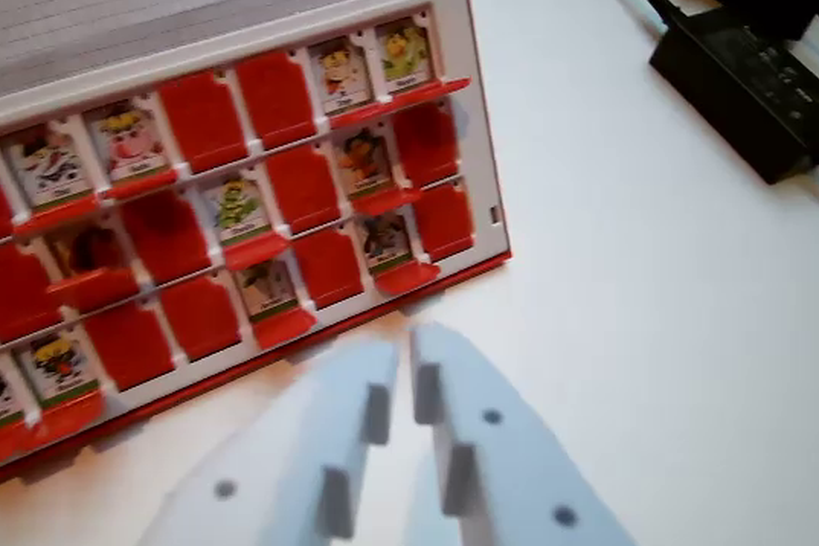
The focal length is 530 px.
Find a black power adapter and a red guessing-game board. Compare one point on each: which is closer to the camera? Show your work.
Black power adapter: pixel (752, 84), depth ≈ 31.2 cm
Red guessing-game board: pixel (188, 200), depth ≈ 22.4 cm
Depths: 22.4 < 31.2
Answer: red guessing-game board
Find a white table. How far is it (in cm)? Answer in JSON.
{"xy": [653, 337], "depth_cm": 26.9}
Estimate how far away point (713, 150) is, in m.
0.33
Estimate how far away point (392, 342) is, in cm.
26.8
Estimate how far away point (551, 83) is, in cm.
35.3
